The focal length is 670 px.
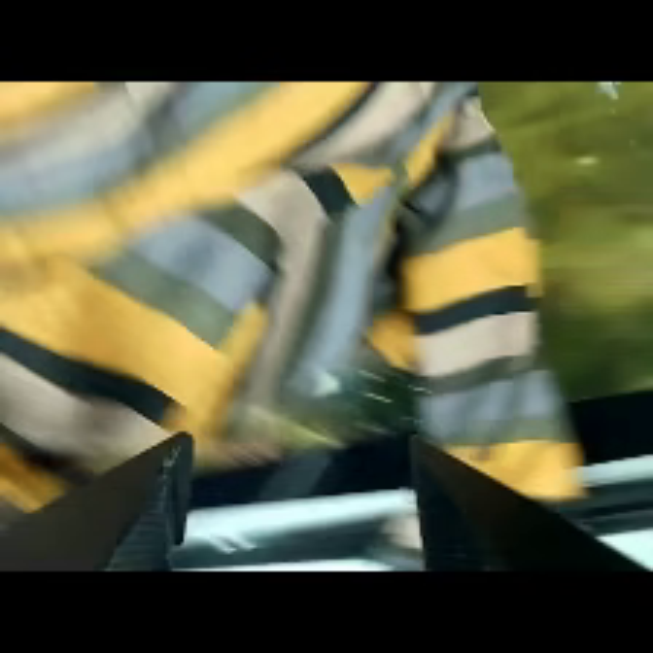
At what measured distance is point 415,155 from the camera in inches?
14.15

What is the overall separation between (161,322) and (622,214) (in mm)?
250

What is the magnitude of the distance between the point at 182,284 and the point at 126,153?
172 millimetres

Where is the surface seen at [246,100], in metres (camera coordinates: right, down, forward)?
(-0.022, -0.154, 0.391)

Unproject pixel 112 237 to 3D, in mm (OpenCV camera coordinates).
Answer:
(-108, -79, 419)

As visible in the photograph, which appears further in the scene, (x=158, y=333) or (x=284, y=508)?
(x=284, y=508)

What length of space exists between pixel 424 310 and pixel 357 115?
0.390ft

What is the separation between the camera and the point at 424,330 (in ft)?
1.16

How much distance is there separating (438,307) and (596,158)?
0.377 feet

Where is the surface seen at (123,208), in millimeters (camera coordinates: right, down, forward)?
(-99, -96, 416)

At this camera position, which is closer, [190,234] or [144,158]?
[190,234]

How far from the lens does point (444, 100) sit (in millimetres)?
356

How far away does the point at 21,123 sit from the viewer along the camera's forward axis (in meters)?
0.41

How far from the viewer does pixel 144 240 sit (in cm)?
27.3

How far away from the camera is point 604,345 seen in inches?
14.60

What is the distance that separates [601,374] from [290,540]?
0.21 meters

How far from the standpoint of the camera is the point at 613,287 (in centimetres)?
36.4

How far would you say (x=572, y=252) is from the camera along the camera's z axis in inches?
14.36

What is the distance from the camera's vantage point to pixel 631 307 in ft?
1.19

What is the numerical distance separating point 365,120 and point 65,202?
19.1 cm
